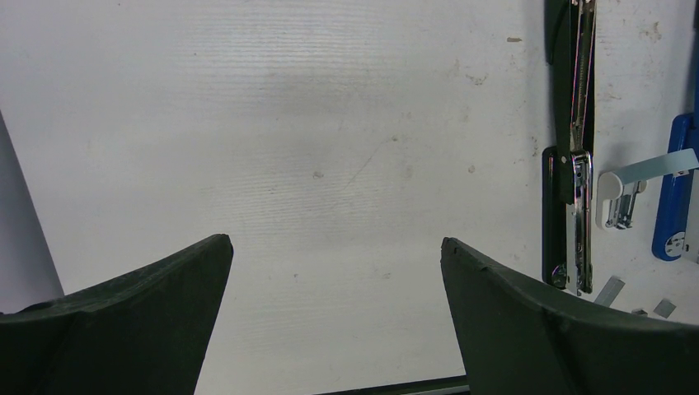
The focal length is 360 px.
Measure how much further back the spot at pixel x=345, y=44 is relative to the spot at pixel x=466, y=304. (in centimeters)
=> 15.8 cm more distance.
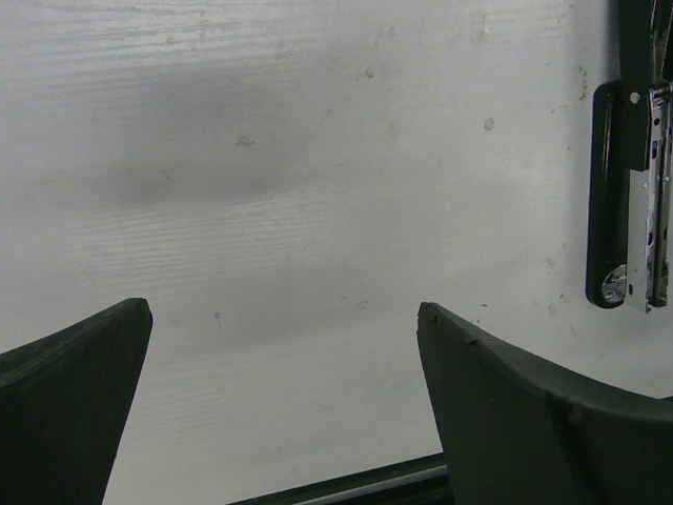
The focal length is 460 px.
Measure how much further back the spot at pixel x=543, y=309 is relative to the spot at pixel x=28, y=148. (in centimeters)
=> 12.8 cm more distance.
